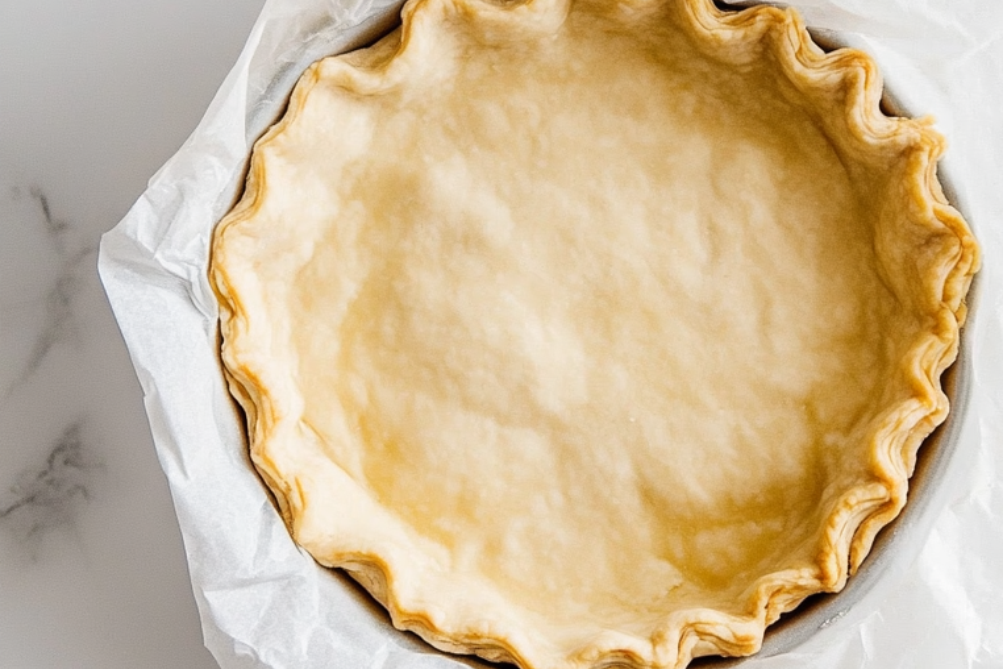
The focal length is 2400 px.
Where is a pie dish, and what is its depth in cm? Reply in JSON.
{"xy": [592, 315], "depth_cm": 77.0}
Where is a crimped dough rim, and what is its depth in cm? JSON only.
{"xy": [885, 443], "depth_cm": 73.3}
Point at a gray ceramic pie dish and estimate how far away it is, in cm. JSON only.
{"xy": [885, 544], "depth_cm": 74.7}
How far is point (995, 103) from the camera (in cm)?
78.9
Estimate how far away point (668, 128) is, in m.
0.778
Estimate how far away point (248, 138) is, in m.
0.753
